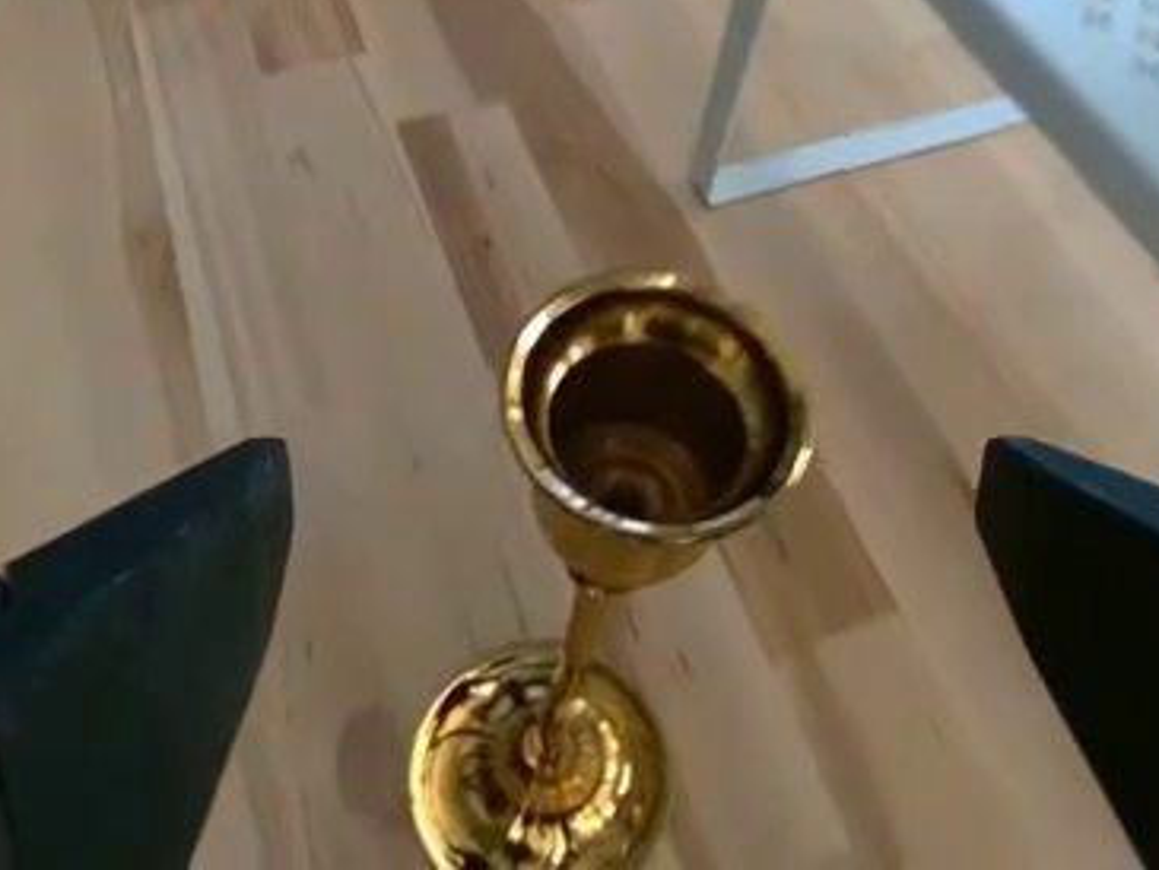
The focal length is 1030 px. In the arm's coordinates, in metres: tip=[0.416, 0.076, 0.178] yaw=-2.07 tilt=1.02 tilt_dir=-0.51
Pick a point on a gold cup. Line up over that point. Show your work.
Gold cup: at (655, 408)
Spot straight below the gripper: (650, 518)
Gap right in the image ≈ 0.001 m
Gap up in the image ≈ 0.011 m
Image right, in the arm's axes = (cos(yaw), sin(yaw)) = (cos(-2.07), sin(-2.07)) = (-0.479, -0.878)
Image up, in the arm's axes = (-sin(yaw), cos(yaw)) = (0.878, -0.479)
Move = gap right × image right + gap up × image up = 0.001 × (-0.479, -0.878) + 0.011 × (0.878, -0.479) = (0.009, -0.006) m
New position = tip + move = (0.416, 0.076) + (0.009, -0.006) = (0.425, 0.070) m
Length of the move = √(0.009² + (-0.006)²) = 0.011 m
Lined up before the move (within 0.02 m)? 0.011 < 0.02, so yes
